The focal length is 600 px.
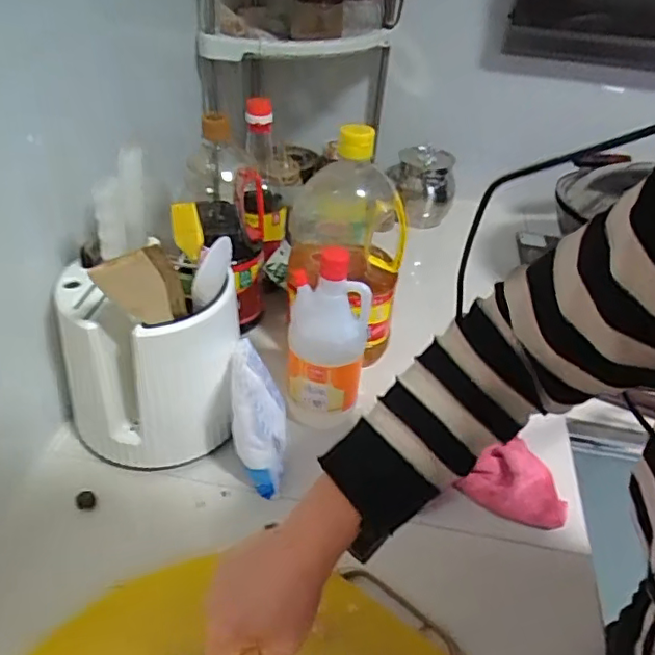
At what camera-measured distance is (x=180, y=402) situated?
0.626 metres

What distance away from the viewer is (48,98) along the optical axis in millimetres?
1064

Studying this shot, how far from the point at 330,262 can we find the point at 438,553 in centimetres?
31.0

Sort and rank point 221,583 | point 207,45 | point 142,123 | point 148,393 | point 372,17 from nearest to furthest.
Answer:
point 221,583
point 148,393
point 207,45
point 372,17
point 142,123

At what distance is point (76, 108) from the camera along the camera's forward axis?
1110mm

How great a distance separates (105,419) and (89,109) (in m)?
0.744

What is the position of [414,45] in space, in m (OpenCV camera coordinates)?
(0.160, -0.520, 1.098)

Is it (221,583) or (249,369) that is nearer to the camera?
(221,583)

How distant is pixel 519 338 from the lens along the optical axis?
1.282ft

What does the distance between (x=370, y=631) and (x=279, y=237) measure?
546mm

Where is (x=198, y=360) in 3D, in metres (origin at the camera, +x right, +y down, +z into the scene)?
(-0.132, 0.033, 0.608)

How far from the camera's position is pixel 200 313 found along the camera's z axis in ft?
1.881

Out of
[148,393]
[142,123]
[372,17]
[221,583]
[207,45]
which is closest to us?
[221,583]

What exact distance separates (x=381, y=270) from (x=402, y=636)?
40.4 centimetres

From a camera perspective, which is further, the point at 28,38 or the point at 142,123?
the point at 142,123

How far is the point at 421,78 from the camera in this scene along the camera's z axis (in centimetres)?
115.9

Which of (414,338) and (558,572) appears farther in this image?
(414,338)

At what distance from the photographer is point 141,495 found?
636mm

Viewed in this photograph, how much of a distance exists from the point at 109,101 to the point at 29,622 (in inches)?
35.48

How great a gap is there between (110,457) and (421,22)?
90.4 centimetres

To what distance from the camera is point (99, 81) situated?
3.392ft

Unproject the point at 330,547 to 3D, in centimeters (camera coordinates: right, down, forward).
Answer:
(0.2, 14.6, 39.7)

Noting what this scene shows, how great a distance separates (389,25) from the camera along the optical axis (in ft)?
3.384
